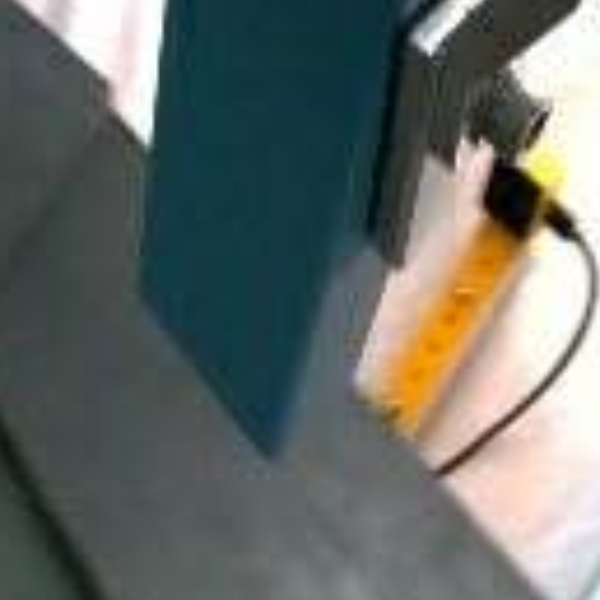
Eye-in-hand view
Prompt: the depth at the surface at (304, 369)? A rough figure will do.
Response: 14 centimetres

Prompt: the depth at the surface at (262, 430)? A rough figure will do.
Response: 15 centimetres

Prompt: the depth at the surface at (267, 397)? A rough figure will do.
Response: 14 centimetres

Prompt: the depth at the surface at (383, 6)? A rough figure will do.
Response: 10 centimetres

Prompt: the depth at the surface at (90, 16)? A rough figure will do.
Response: 82 centimetres

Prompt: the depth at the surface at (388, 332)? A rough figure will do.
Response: 60 centimetres

